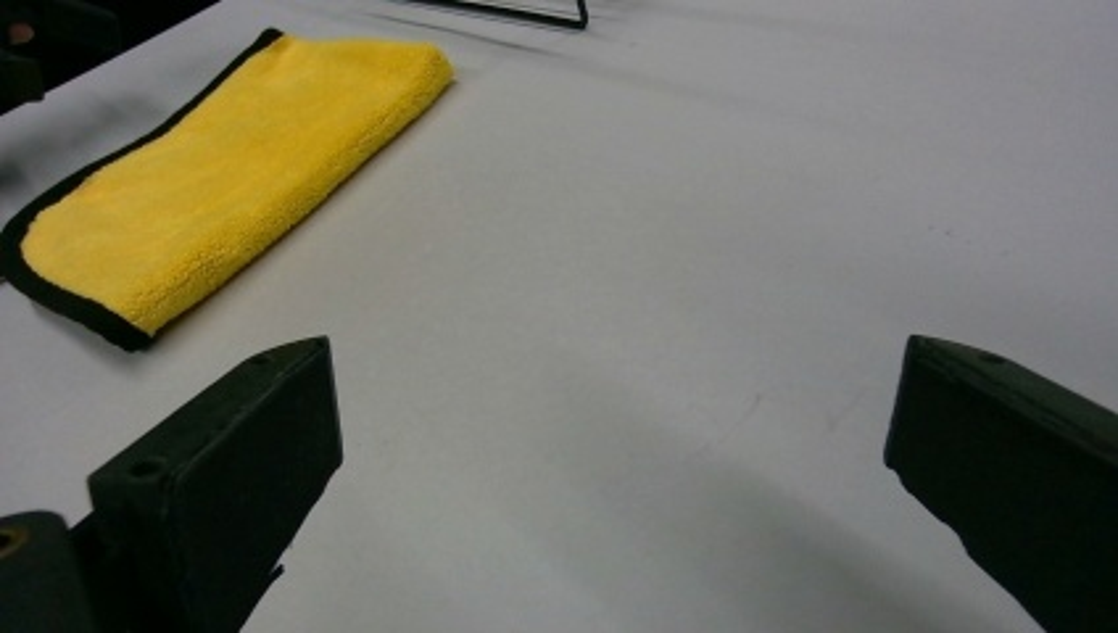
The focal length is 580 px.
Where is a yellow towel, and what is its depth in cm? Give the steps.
Pixel: (148, 228)
Opposite edges: (48, 306), (384, 42)
Span in the image = sqrt((384 - 48)**2 + (306 - 42)**2) = 427 px
Real span ~ 19.8 cm
Depth = focal length * real span / span in the image = 580 * 19.8 / 427 = 26.9 cm
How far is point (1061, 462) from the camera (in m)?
0.063
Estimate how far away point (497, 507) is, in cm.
14.9
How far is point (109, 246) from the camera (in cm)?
25.1
